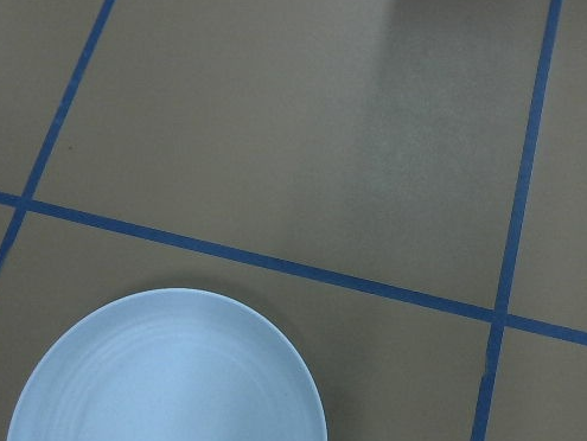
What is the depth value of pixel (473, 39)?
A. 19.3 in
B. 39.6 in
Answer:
A.
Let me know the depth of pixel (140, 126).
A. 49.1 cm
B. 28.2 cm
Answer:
A.
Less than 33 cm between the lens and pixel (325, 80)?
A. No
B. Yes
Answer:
A.
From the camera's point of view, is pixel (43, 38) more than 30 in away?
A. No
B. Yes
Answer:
A.
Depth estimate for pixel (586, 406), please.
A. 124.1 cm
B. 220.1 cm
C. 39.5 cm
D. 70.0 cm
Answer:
C.
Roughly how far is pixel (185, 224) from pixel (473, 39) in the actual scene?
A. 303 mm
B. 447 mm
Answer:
A.
